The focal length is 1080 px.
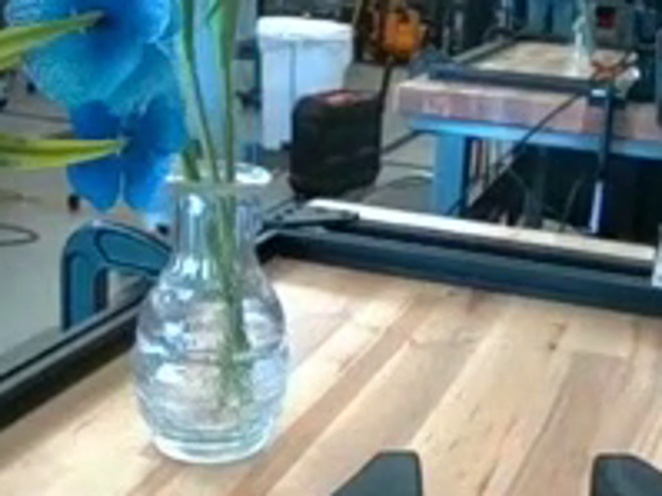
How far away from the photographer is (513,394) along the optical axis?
1.942 feet

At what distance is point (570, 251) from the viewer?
2.673 ft

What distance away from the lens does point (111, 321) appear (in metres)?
0.634

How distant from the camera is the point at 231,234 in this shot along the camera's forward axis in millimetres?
492

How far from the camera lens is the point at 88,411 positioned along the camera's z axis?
0.554 meters

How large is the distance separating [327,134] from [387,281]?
3139mm

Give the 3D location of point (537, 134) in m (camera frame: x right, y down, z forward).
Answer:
(0.339, -0.183, 1.757)

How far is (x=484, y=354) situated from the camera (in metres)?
0.652

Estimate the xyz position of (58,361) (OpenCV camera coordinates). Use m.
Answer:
(-0.143, 0.061, 0.582)

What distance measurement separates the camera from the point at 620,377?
62.3cm

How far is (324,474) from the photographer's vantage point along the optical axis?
499 millimetres

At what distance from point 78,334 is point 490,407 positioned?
23.2 cm

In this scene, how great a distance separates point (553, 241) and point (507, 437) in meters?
0.332

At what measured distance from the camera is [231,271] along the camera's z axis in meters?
0.497

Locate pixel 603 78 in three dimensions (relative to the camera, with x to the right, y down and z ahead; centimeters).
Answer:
(46.9, -28.9, 183.8)
